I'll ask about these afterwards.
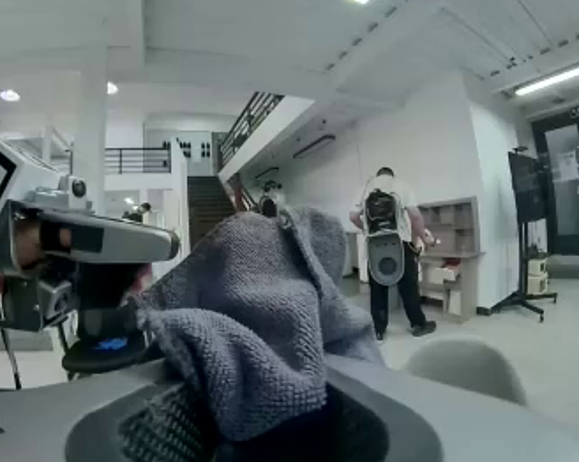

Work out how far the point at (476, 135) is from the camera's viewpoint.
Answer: 2.78 m
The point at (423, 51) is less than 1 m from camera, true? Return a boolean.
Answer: False
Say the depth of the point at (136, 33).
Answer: 1.62 m
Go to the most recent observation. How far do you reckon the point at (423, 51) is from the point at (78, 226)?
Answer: 3.62 m
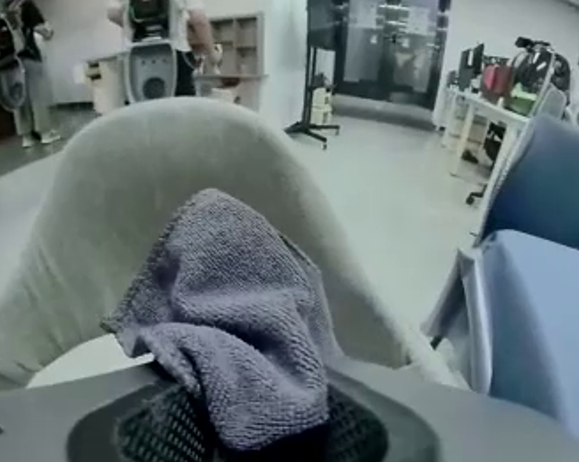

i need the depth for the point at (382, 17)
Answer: 3.94 m
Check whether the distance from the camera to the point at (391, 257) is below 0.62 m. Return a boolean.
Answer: False
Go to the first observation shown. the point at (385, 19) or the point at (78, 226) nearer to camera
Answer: The point at (78, 226)
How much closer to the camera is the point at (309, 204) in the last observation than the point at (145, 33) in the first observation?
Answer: 1.59 m
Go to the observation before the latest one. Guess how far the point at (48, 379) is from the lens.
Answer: 1.31 m
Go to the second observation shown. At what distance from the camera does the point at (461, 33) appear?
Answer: 3.50 m
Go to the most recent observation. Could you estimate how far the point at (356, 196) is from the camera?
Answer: 1.99 m
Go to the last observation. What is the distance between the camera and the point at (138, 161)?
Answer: 0.25 m
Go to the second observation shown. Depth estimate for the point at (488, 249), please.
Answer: 0.36 m
